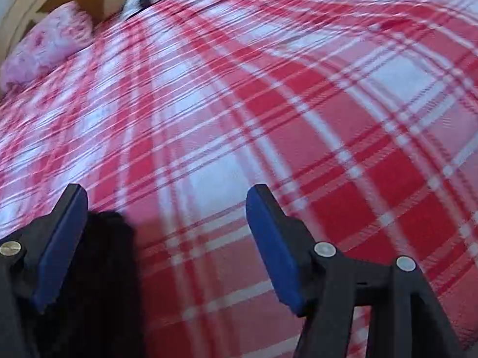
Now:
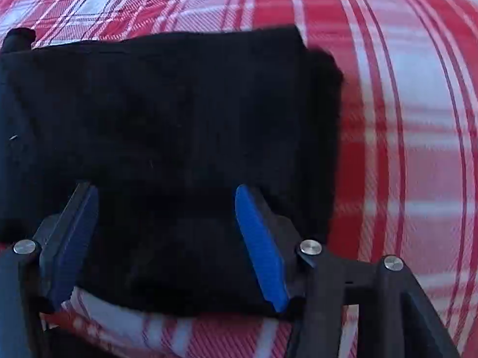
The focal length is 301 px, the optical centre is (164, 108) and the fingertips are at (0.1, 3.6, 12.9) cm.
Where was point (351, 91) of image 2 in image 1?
[155, 231]
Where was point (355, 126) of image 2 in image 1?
[162, 256]
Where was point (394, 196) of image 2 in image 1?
[206, 297]
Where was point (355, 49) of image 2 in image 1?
[158, 193]
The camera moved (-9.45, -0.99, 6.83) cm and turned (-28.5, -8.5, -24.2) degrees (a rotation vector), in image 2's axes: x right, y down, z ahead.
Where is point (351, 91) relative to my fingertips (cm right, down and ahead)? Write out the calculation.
Same point in image 1: (155, 231)
Lens distortion: too large to triangulate
Depth ≈ 14.7 cm
Right of the camera ≈ 10.7 cm
Down from the camera ≈ -1.0 cm
Offset = (right, down, depth) - fingertips = (10.7, -1.0, 14.7) - (0.1, 3.6, 12.9) = (10.6, -4.6, 1.8) cm
Would the fingertips close on that exact spot? no
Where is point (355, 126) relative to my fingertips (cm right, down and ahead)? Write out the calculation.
Same point in image 1: (162, 256)
Lens distortion: too large to triangulate
Depth ≈ 13.6 cm
Right of the camera ≈ 10.1 cm
Down from the camera ≈ 1.0 cm
Offset = (right, down, depth) - fingertips = (10.1, 1.0, 13.6) - (0.1, 3.6, 12.9) = (10.0, -2.6, 0.7) cm
Would the fingertips close on that exact spot? no
